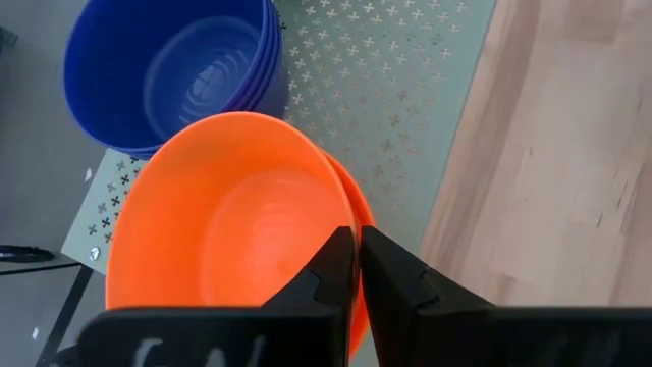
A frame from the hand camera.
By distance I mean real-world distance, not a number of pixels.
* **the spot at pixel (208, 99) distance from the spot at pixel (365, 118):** 17.5 centimetres
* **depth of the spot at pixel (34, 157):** 165.7 centimetres
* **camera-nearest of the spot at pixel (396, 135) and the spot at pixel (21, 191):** The spot at pixel (396, 135)
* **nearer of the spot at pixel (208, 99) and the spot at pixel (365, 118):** The spot at pixel (208, 99)
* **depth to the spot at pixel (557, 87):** 31.2 centimetres
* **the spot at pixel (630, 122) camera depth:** 29.1 centimetres
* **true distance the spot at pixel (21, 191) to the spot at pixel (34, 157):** 17.6 centimetres
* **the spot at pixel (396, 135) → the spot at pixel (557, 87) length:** 15.7 centimetres
